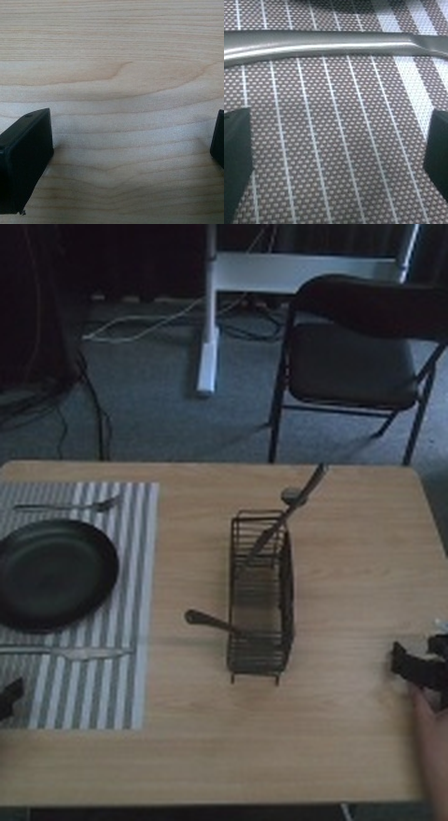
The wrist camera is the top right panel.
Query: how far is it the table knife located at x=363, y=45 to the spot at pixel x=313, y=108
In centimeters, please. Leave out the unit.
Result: 5
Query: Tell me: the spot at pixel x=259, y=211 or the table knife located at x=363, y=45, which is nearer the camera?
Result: spot at pixel x=259, y=211
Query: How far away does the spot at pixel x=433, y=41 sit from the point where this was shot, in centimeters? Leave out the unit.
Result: 16
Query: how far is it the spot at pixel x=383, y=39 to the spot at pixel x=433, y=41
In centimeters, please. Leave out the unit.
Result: 3
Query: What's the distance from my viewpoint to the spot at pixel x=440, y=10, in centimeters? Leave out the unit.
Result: 18
